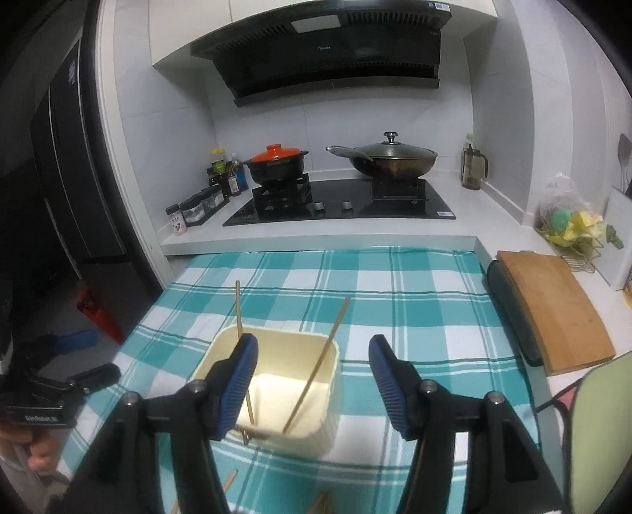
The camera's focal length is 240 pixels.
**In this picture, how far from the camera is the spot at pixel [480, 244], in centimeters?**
approx. 50.4 centimetres

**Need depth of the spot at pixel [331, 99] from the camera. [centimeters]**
approx. 86.7 centimetres

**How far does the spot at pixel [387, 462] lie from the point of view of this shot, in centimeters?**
approx. 23.3 centimetres

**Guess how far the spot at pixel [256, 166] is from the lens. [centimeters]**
approx. 79.2 centimetres

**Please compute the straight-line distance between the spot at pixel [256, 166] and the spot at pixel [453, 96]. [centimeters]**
approx. 91.4 centimetres

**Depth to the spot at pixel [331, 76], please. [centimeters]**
approx. 72.8 centimetres

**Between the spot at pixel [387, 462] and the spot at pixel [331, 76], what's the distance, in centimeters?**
approx. 114.1 centimetres

